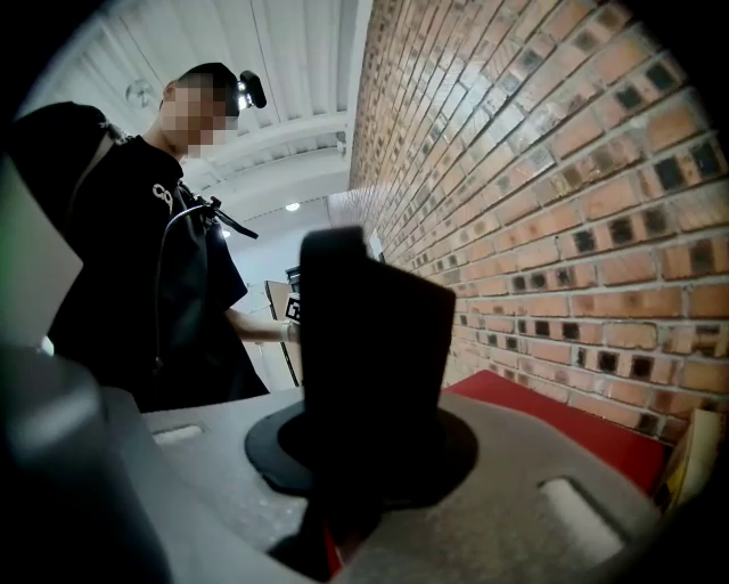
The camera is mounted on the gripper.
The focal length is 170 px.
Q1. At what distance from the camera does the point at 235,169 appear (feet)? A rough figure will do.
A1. 5 feet.

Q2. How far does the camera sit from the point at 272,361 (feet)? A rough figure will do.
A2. 8 feet.

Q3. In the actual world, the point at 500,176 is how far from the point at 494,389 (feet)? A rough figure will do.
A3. 2 feet.

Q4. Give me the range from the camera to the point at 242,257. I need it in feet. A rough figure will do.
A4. 15 feet.

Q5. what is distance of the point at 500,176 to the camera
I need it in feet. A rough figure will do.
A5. 1 foot.

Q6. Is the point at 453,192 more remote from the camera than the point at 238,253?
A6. No.

